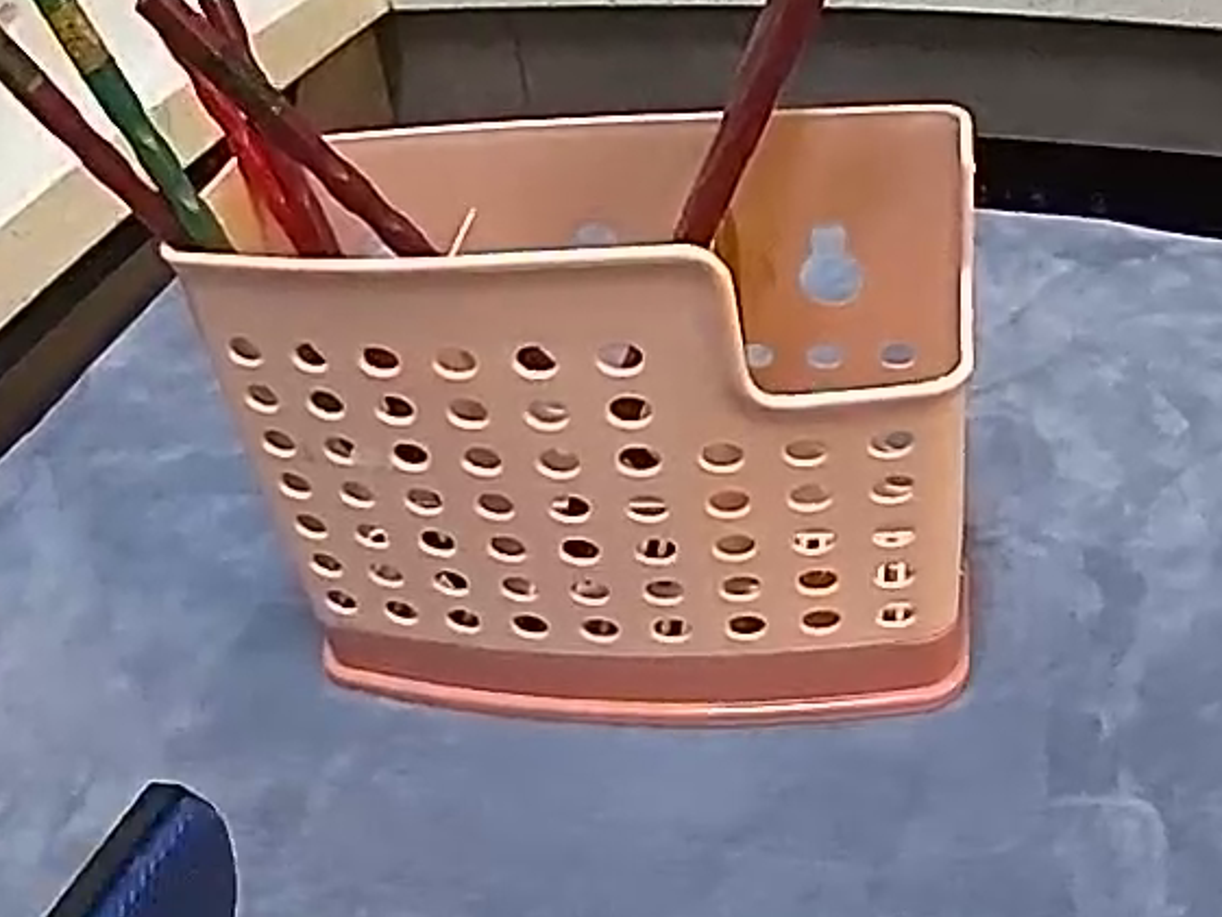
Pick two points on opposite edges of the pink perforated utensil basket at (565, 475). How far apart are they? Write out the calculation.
Physical size ≈ 15.7 cm
Edges: (568, 121), (591, 717)
Apparent size = √((591 − 568)² + (717 − 121)²) = 596 px
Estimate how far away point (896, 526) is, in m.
0.319
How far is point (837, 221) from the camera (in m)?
0.329
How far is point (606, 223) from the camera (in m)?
0.336
